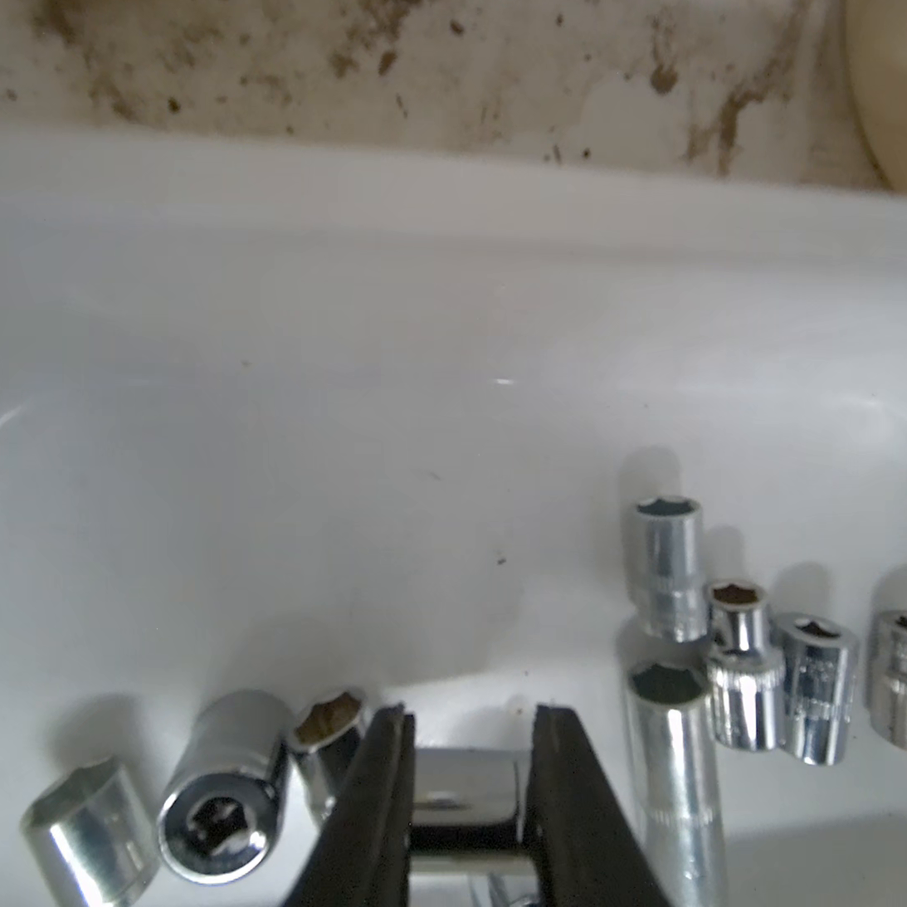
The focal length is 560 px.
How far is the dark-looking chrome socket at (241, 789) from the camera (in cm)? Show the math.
Physical size ≈ 1.9 cm
Edges: (175, 771), (283, 802)
Size in the image = √((283 − 175)² + (802 − 771)²) = 112 px
Distance = focal length × physical size ÷ size in the image = 560 × 1.9 ÷ 112 = 9.5 cm
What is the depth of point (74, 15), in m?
0.08
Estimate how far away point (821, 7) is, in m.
0.10
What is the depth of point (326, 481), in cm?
10.5
